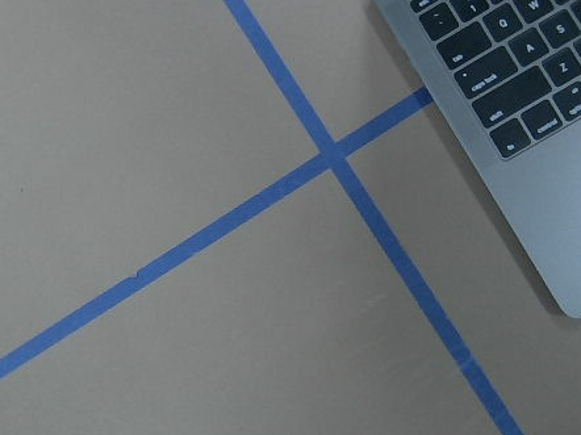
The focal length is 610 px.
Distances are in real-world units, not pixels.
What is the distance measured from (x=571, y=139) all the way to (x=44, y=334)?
1.041ft

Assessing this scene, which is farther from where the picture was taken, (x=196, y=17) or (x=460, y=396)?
(x=196, y=17)

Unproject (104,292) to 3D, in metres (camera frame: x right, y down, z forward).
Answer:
(-0.108, 0.044, 0.356)

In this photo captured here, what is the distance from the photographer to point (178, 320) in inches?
13.81

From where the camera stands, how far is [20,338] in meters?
0.360

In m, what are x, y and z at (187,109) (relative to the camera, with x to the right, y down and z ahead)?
(-0.059, -0.062, 0.355)

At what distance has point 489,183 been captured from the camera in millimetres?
331

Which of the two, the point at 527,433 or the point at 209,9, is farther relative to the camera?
the point at 209,9

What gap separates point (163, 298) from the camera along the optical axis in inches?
13.86

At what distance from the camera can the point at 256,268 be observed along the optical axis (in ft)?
1.138

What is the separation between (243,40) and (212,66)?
0.077 feet

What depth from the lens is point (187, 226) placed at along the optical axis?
352mm

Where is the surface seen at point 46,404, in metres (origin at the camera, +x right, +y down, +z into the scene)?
(-0.142, 0.109, 0.357)

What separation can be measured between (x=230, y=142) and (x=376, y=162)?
8.4 cm

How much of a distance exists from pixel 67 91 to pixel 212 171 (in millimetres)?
99

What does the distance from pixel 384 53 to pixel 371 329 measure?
155 millimetres

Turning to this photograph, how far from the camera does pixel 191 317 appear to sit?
0.350 meters

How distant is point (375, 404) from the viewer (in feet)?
1.106

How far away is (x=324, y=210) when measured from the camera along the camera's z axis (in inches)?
13.55

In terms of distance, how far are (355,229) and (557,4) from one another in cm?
16.4
